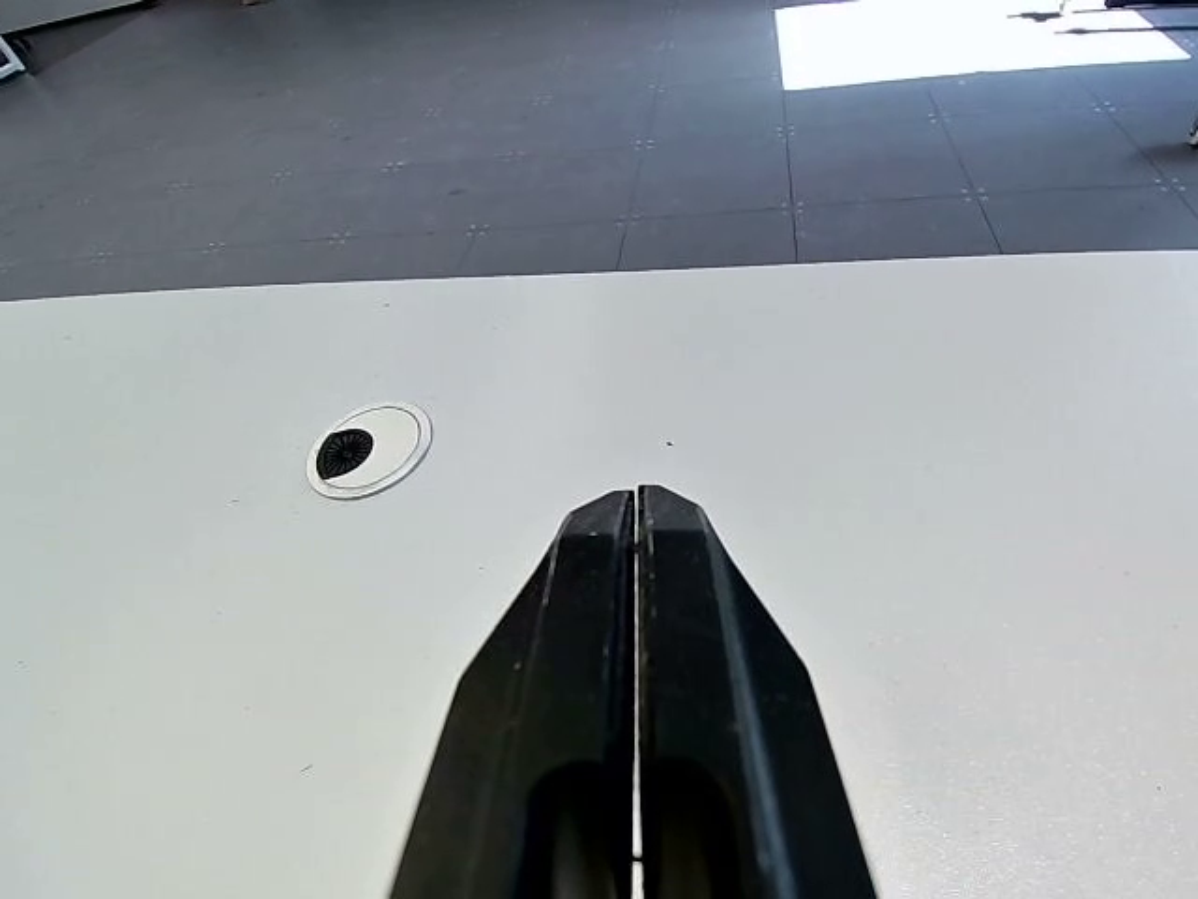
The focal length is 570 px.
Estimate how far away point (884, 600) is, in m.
0.200
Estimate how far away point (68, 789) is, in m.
0.198
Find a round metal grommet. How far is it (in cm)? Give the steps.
Location: (377, 444)
Edges: (309, 480), (429, 420)
Apparent size = √((429 - 309)² + (480 - 420)²) = 134 px
Real size ≈ 6.3 cm
Depth = focal length × real size / apparent size = 570 × 6.3 / 134 = 26.8 cm
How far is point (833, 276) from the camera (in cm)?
30.5
